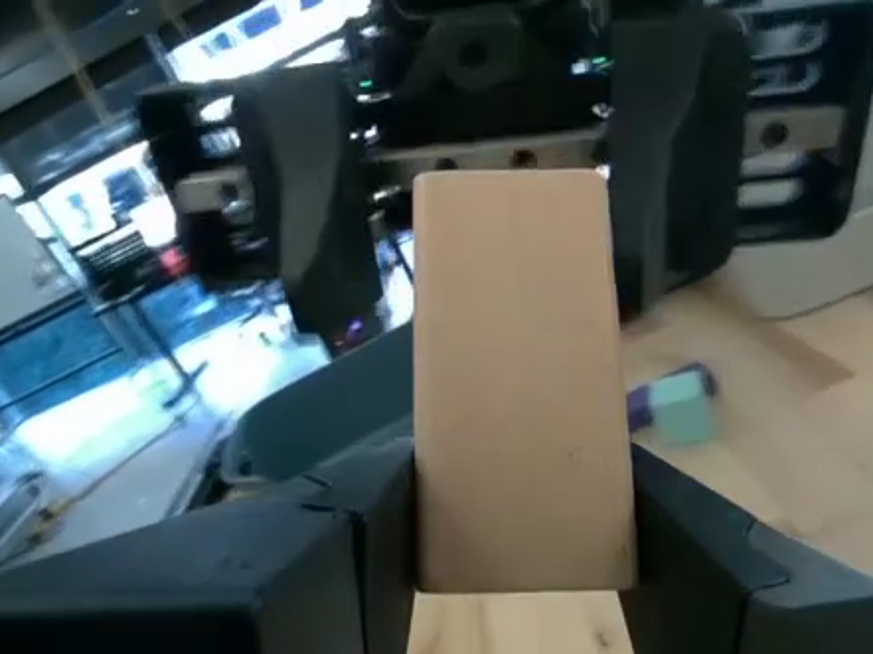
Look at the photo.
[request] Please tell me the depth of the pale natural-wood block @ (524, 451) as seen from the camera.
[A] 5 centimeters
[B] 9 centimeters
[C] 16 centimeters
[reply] B
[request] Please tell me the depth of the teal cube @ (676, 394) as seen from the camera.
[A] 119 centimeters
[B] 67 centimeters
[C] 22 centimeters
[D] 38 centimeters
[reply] D
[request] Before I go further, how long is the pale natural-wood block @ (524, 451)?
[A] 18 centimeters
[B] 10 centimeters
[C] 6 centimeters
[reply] C
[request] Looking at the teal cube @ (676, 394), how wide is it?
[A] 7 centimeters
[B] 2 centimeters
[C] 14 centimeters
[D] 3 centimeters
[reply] D
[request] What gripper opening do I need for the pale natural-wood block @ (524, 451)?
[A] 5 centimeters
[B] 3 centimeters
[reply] B
